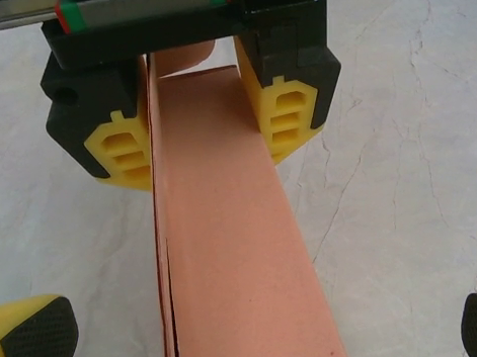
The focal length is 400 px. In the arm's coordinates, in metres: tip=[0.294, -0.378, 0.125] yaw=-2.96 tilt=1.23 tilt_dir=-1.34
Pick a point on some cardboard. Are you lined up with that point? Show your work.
Cardboard: pixel (251, 335)
Spot straight below the gripper: (271, 317)
Offset right in the picture: about -0.004 m
Offset up in the picture: about -0.004 m
Picture right, in the arm's axes = (cos(yaw), sin(yaw)) = (cos(-2.96), sin(-2.96)) = (-0.984, -0.181)
Picture up, in the arm's axes = (-sin(yaw), cos(yaw)) = (0.181, -0.984)
Move = offset right * picture right + offset up * picture up = -0.004 * (-0.984, -0.181) + (-0.004) * (0.181, -0.984) = (0.003, 0.005) m
Goal = tip + move = (0.294, -0.378) + (0.003, 0.005) = (0.297, -0.373) m
Distance to move = sqrt(0.003^2 + 0.005^2) = 0.006 m
Lined up (within 0.02 m)? 0.006 < 0.02, so yes
